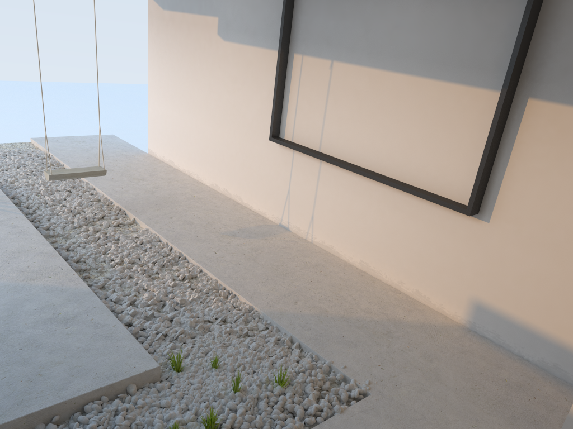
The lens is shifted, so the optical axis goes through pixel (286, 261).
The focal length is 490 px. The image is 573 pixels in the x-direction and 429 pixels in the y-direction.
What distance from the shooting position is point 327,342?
9.66 ft

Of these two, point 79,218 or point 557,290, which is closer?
point 557,290

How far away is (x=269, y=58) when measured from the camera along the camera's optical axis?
4212 mm

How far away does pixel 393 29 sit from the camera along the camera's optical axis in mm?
3233

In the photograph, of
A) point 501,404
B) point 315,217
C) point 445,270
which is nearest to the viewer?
point 501,404

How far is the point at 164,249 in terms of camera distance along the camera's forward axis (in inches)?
153

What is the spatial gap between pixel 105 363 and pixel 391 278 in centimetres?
213

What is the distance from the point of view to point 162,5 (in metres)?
5.31

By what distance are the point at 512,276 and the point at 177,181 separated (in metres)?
3.62

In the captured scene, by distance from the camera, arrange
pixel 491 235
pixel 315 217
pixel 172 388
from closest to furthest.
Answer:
pixel 172 388
pixel 491 235
pixel 315 217

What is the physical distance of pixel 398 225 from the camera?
3.55 metres

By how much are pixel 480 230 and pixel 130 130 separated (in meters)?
8.88

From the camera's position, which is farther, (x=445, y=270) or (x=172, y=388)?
(x=445, y=270)

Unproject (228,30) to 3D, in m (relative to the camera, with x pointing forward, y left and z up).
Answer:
(4.55, 0.53, 2.13)

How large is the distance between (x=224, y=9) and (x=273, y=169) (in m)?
1.55

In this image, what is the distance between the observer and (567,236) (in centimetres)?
270

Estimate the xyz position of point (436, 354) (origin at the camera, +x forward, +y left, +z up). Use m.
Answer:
(2.96, -0.90, -0.56)

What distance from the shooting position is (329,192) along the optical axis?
4.00 m

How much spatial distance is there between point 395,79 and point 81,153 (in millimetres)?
4095

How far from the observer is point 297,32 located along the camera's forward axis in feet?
12.7

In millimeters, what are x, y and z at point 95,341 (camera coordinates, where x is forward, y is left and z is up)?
(2596, 1001, -421)

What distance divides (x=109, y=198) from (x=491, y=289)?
3449mm

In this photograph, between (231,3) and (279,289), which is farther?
(231,3)
